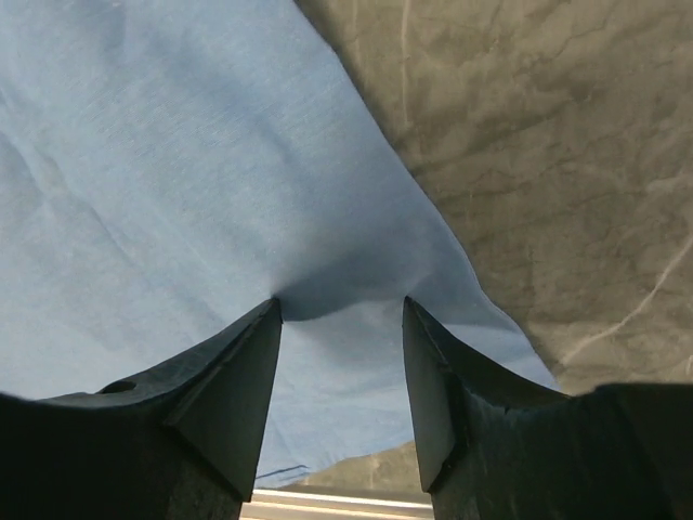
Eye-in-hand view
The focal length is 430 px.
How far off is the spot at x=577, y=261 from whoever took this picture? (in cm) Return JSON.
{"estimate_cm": 12.5}
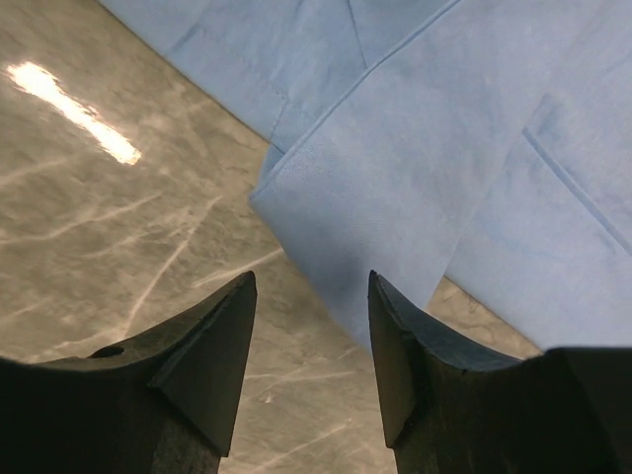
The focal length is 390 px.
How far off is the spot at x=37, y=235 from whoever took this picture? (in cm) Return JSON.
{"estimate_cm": 17.5}
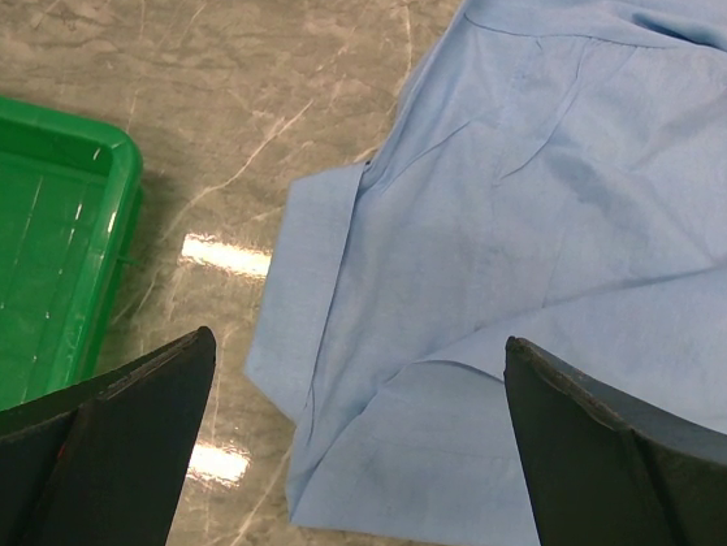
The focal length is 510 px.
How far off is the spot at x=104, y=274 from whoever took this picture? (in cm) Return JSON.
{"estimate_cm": 25.4}
